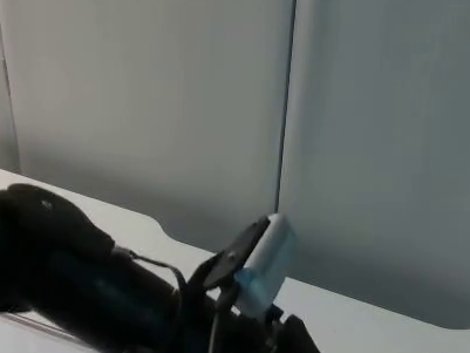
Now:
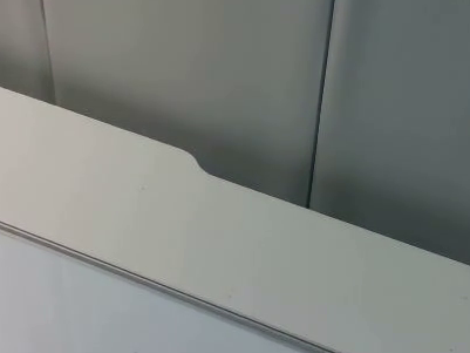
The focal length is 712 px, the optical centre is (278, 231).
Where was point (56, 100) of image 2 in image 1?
[21, 170]
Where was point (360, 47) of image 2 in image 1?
[314, 118]
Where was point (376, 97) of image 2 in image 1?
[332, 165]
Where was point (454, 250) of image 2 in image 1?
[412, 308]
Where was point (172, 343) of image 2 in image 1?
out of view
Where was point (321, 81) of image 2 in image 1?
[279, 150]
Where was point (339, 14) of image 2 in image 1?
[293, 88]
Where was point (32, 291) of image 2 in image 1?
out of view
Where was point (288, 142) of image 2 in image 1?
[250, 207]
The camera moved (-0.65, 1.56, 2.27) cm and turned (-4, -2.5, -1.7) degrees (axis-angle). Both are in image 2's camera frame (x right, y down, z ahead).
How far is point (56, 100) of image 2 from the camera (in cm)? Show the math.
Same point in image 1: (21, 170)
Lens distortion: small
Without the rotation = (21, 170) rotated by (4, 2.5, 1.7) degrees = (56, 114)
Parallax in y = 114 − 100 = 14 px
Pixels from centre = 114 − 231 = -117 px
Depth = (focal length × move down − pixels from centre × move ahead) ÷ parallax = (712 × 1.56 − (-117) × 2.27) ÷ 14 = (1110.72 − (-265.59)) ÷ 14 = 1376.31 ÷ 14 = 98.3 cm
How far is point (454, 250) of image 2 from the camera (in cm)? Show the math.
Same point in image 1: (412, 308)
Lens distortion: small
Without the rotation = (412, 308) rotated by (4, 2.5, 1.7) degrees = (442, 263)
Parallax in y = 263 − 250 = 13 px
Pixels from centre = 263 − 231 = 32 px
Depth = (focal length × move down − pixels from centre × move ahead) ÷ parallax = (712 × 1.56 − 32 × 2.27) ÷ 13 = (1110.72 − 72.64) ÷ 13 = 1038.08 ÷ 13 = 79.9 cm
